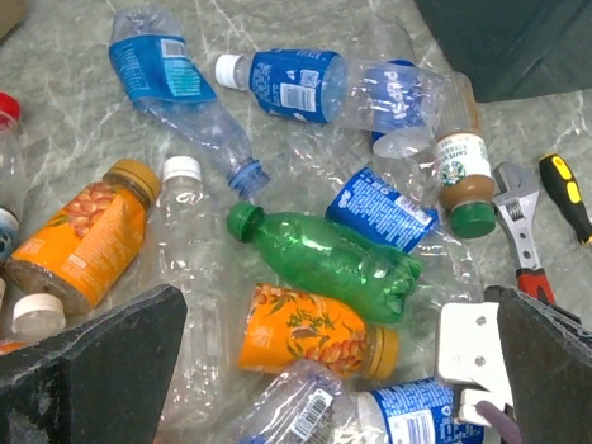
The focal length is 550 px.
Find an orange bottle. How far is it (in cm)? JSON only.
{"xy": [69, 263], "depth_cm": 35.4}
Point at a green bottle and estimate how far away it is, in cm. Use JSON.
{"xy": [327, 259], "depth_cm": 42.3}
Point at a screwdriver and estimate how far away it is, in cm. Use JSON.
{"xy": [558, 179], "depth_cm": 56.8}
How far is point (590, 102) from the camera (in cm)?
68.0
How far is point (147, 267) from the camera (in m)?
0.395
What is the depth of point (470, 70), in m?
0.599
